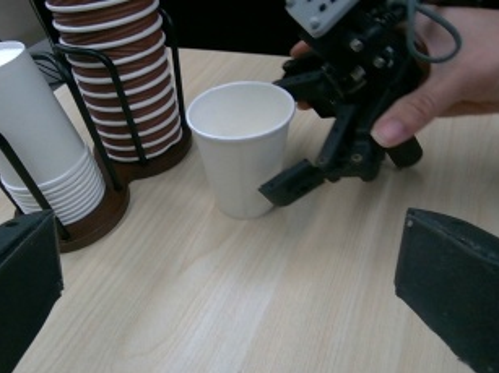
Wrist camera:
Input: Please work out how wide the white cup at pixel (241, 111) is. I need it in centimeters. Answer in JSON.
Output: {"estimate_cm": 6.4}
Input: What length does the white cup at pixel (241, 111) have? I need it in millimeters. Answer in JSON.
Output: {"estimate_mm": 105}
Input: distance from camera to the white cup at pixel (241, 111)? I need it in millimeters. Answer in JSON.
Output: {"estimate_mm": 279}
